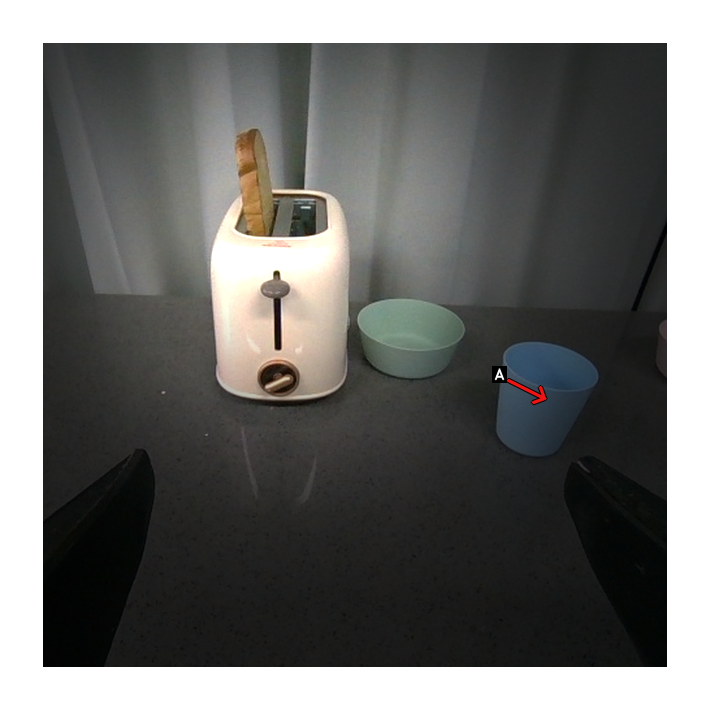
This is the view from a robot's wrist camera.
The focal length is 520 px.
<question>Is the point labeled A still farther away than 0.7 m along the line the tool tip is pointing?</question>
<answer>No</answer>
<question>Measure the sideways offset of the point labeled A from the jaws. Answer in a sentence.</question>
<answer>Centering the tool tip on the point labeled A calls for a sideways translation of 0.19 m right.</answer>
